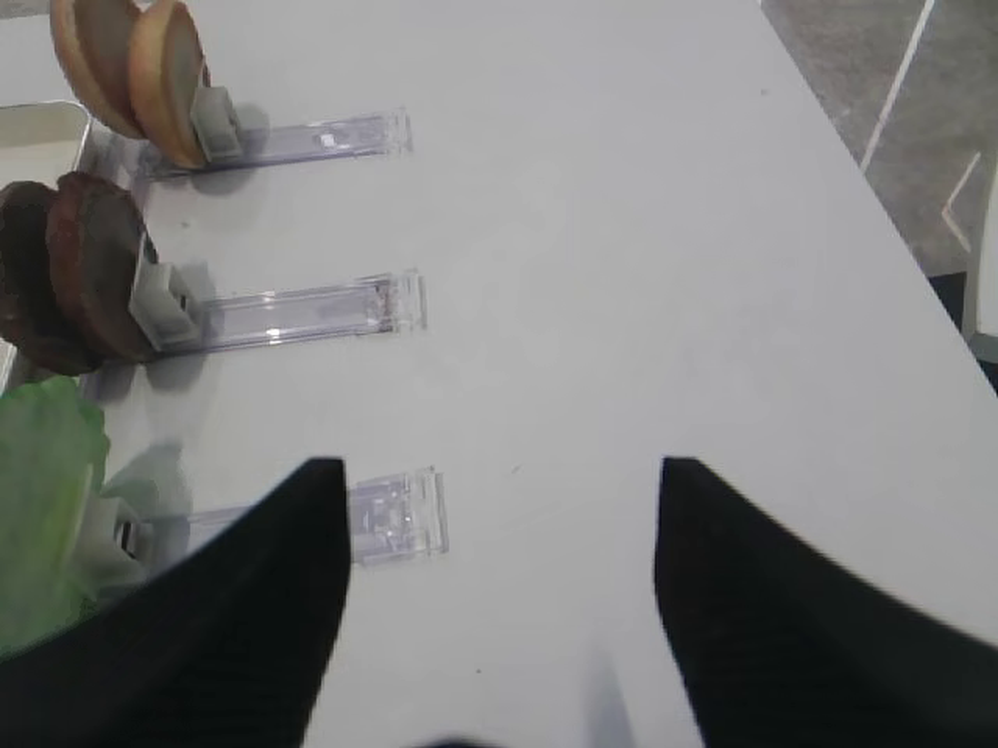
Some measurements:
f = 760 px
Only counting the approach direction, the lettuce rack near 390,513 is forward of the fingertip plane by 0.19 m.
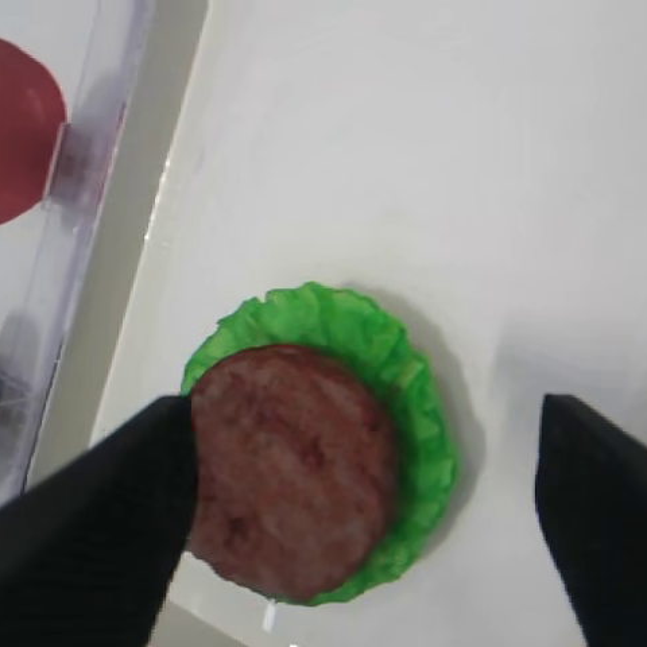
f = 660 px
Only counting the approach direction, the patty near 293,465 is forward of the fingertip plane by 0.08 m.
